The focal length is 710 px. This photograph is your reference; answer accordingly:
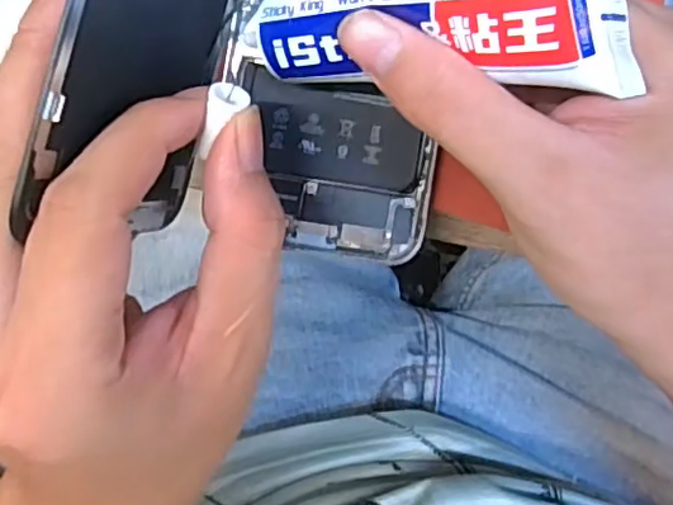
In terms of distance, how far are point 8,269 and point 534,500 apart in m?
0.287

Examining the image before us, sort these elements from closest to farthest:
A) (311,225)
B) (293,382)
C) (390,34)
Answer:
(390,34) < (311,225) < (293,382)

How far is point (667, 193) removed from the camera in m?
0.176

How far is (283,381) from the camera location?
44.4 cm

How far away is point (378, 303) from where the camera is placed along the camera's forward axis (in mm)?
471

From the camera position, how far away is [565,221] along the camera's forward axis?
0.591 ft

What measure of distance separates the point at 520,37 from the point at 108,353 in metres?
0.128

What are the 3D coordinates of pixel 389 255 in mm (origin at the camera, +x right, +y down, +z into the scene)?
(20, -1, 257)

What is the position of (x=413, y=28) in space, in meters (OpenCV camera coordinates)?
(0.021, -0.061, 0.183)

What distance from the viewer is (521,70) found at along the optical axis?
6.97 inches

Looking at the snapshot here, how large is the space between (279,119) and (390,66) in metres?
0.070

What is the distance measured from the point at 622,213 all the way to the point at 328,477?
26.9cm

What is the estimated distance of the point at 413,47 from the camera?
18.1cm

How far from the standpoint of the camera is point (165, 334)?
207 millimetres

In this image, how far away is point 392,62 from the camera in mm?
184

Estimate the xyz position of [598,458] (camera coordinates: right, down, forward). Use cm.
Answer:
(16.4, 12.3, 45.4)

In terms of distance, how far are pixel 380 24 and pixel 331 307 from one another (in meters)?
0.288

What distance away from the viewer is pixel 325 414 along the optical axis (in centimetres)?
44.6

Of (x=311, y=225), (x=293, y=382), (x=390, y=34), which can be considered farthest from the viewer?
(x=293, y=382)

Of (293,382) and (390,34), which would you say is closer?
(390,34)

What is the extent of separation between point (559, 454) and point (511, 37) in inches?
13.59
